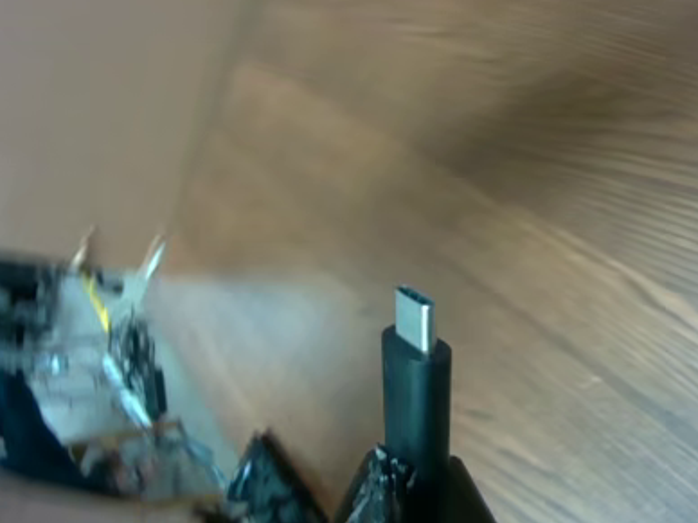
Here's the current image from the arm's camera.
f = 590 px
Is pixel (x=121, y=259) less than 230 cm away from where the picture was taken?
Yes
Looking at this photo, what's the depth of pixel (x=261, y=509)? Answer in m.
0.61 m
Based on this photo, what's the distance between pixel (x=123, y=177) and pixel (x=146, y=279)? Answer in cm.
18 cm
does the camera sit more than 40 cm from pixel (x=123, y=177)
Yes
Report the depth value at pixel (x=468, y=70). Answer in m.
0.56 m
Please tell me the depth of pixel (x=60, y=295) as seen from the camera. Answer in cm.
392 cm
